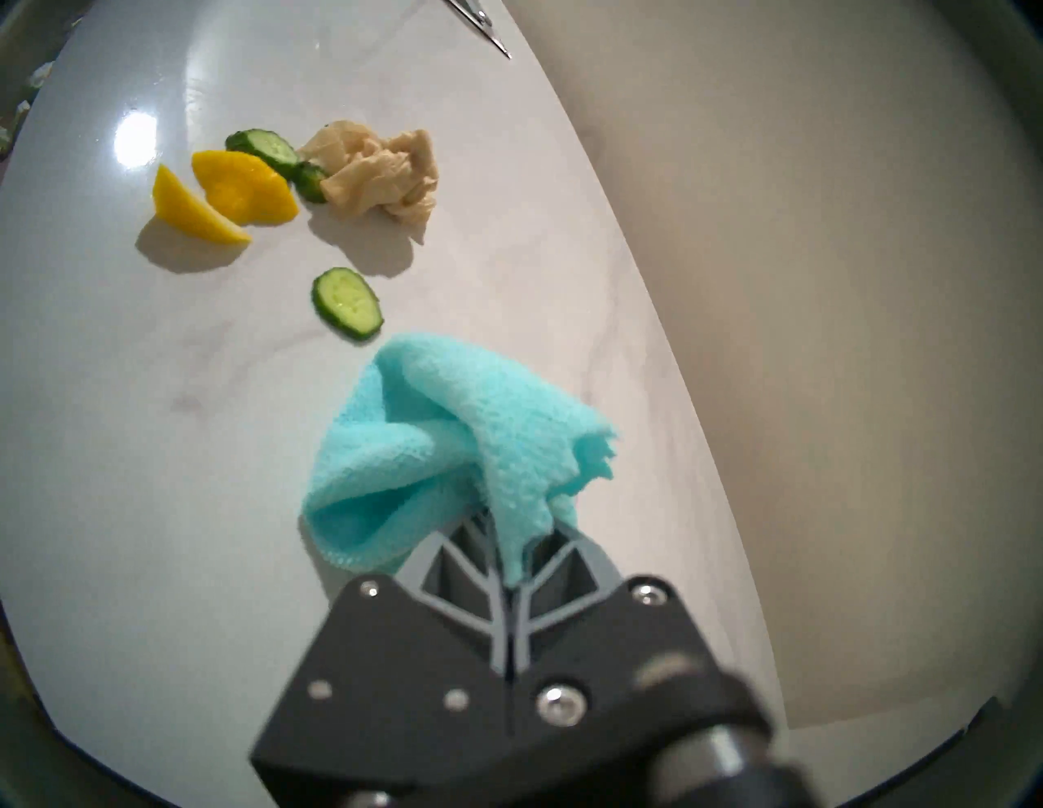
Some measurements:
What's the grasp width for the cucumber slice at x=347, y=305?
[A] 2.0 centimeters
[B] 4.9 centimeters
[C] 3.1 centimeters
[C]
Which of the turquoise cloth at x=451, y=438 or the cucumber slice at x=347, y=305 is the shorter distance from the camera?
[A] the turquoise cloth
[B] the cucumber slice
[A]
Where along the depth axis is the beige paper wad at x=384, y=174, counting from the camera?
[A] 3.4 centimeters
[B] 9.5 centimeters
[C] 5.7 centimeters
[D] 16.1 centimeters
[D]
